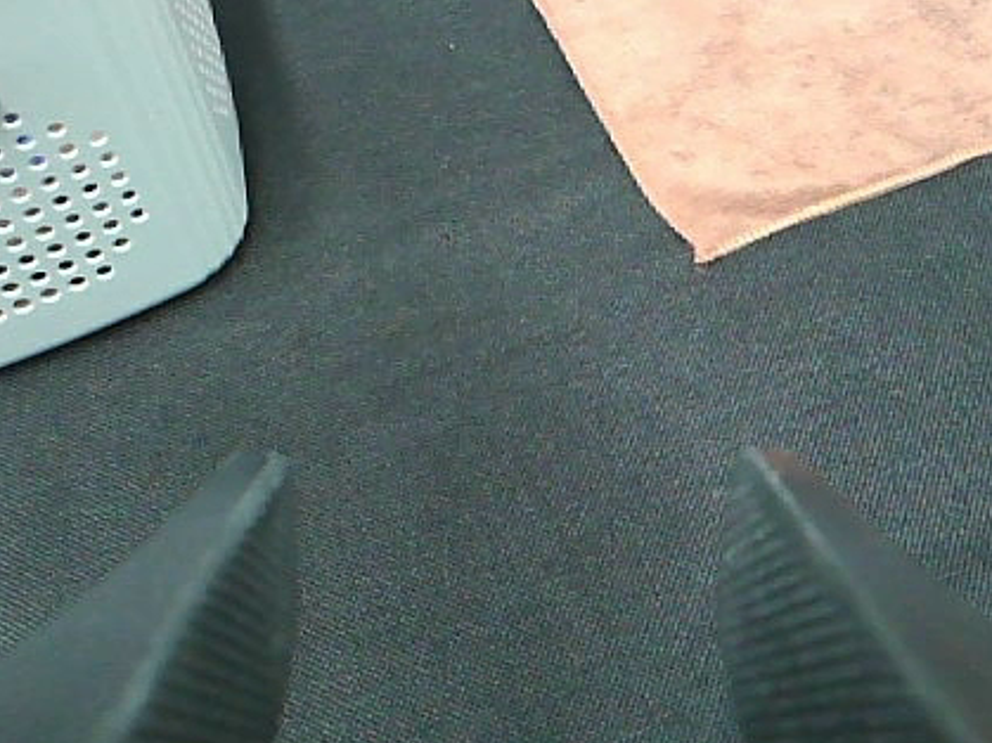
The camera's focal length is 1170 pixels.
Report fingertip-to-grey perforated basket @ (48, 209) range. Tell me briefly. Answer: roughly 12.4 in
